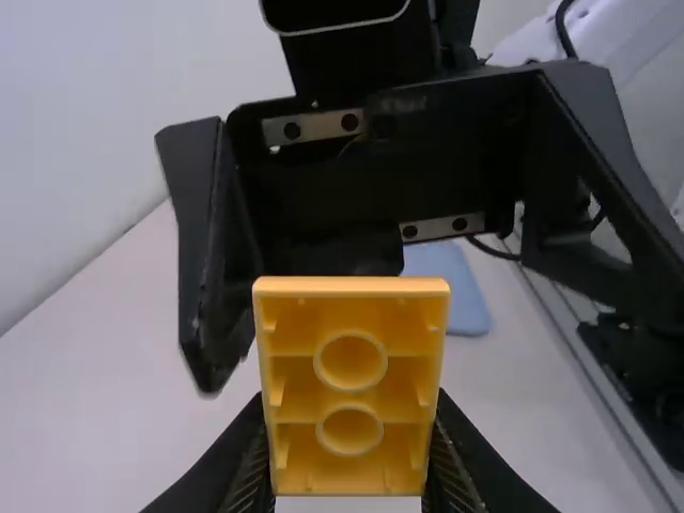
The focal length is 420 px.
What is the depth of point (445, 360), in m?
0.51
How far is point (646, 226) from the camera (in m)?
0.09
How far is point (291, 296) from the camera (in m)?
0.07
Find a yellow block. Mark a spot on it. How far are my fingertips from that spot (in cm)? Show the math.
Where the fingertips would meet: pixel (353, 412), depth ~ 9.5 cm
Yellow block: pixel (353, 346), depth ~ 8.0 cm
Forward = object depth - fingertip depth = 8.0 - 9.5 = -1.5 cm
Right of the fingertips ~ 0.0 cm
Down from the fingertips ~ -1.8 cm
Straight-line distance = sqrt(forward**2 + right**2 + down**2) = sqrt((-1.5)**2 + 0.0**2 + (-1.8)**2) = 2.3 cm
